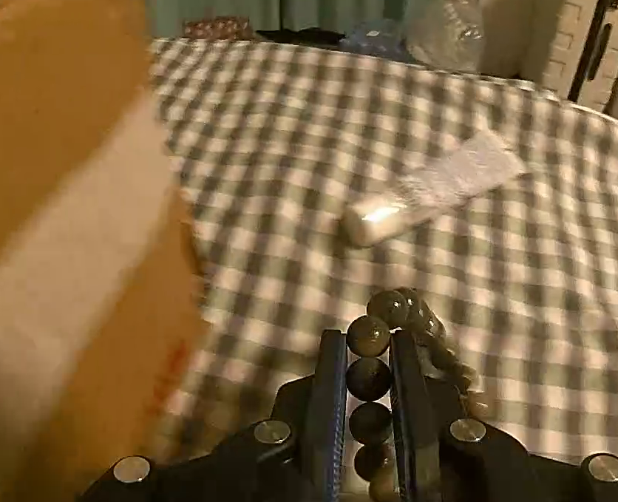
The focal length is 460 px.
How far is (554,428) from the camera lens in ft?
0.488

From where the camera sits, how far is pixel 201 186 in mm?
228

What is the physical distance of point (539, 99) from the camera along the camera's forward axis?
0.800 feet

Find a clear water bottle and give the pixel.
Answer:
(449, 30)

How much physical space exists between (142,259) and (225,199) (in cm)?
11.4

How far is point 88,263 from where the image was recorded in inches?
3.49

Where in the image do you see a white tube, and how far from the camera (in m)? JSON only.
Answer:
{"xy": [434, 185], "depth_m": 0.211}

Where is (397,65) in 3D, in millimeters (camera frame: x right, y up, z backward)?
(53, 116, -264)

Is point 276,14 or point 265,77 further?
point 276,14

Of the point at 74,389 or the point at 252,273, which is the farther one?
the point at 252,273

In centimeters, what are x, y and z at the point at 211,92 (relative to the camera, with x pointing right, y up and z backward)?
(-6.4, 9.9, -27.3)

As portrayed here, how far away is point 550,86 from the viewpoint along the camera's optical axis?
129.0cm

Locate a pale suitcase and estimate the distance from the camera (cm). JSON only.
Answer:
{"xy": [574, 34], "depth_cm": 113.1}

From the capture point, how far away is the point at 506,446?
70mm

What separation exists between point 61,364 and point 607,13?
154.9cm

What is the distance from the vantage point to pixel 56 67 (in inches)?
2.57

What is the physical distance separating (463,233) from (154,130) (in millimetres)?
153

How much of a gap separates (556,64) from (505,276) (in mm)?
1395

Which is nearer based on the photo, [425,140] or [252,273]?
[252,273]

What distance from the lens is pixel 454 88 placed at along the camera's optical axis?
0.253 metres

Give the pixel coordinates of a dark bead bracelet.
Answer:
(397, 307)
